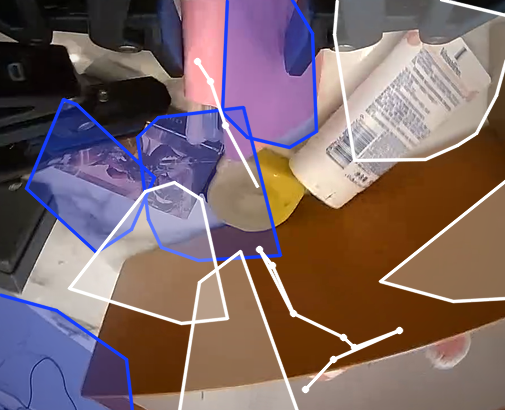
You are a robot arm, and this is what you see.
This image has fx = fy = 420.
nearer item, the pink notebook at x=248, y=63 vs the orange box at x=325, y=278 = the pink notebook
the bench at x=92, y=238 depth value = 31.3 cm
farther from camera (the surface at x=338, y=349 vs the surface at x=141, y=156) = the surface at x=141, y=156
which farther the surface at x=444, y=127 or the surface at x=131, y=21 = the surface at x=444, y=127
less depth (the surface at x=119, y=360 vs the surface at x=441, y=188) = the surface at x=441, y=188
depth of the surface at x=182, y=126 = 21.7 cm
